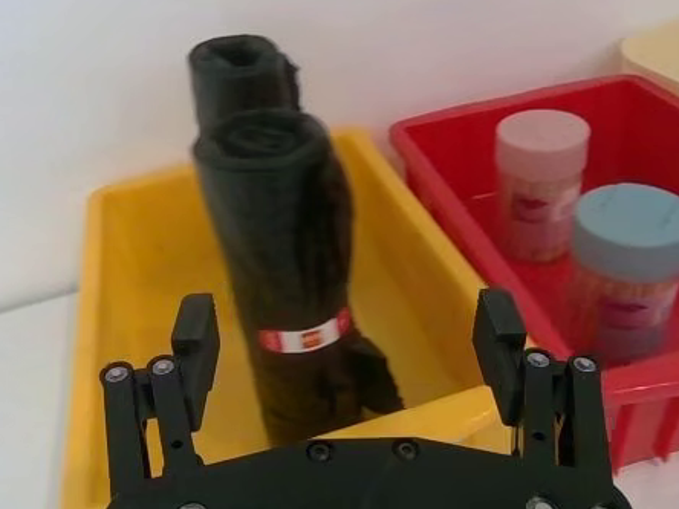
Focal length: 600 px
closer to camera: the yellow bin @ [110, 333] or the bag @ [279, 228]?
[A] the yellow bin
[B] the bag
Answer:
B
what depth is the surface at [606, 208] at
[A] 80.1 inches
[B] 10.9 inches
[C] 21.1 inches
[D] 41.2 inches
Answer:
B
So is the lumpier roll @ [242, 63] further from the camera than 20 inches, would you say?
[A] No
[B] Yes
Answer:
A
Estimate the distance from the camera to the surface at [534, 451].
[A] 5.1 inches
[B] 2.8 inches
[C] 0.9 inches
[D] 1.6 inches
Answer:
A
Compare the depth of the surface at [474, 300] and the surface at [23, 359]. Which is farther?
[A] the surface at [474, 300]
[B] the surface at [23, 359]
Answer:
B
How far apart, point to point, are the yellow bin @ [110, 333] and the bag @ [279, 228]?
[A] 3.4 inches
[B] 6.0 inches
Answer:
B
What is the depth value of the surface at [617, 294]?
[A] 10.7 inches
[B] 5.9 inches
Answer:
A
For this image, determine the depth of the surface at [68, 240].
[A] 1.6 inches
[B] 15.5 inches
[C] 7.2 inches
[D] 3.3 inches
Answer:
B
